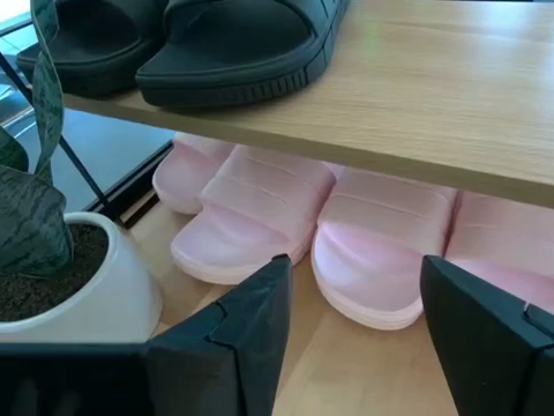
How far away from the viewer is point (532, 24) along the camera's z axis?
0.23 m

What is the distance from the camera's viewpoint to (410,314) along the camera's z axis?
236mm

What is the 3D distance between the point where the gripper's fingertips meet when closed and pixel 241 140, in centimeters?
11.9

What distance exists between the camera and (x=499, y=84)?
186 mm

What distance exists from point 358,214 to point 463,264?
0.08m

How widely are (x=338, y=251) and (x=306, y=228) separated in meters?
0.04

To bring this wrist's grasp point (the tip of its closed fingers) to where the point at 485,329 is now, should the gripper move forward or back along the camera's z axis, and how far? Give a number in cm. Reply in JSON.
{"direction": "back", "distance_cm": 4.5}

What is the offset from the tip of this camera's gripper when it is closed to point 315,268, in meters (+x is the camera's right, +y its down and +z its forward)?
(0.007, 0.024, 0.165)

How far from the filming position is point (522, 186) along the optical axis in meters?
0.14

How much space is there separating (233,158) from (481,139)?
238 millimetres

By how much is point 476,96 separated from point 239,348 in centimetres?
18.1

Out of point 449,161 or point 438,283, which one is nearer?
point 438,283

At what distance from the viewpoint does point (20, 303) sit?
242 millimetres

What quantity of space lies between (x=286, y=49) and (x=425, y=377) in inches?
8.43

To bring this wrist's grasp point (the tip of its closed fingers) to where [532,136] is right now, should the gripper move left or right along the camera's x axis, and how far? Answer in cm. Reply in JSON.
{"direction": "right", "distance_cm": 9.0}

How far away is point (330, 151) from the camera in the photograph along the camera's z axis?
0.18m

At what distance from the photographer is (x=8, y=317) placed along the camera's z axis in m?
0.24

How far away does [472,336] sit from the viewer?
65 millimetres

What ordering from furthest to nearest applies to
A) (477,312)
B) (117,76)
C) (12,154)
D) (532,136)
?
(117,76) → (12,154) → (532,136) → (477,312)

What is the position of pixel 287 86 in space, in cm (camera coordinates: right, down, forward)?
(0.6, -6.5, 20.0)

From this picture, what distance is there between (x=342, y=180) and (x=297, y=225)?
53mm

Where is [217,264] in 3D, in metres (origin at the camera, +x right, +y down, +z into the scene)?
(-0.047, 0.045, 0.306)

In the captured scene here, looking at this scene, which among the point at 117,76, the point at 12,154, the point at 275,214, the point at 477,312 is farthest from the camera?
the point at 275,214

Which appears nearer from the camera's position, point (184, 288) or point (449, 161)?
point (449, 161)

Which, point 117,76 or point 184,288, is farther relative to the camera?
point 184,288

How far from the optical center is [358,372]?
239 millimetres

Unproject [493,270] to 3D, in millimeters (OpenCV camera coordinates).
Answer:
(138, 40, 224)
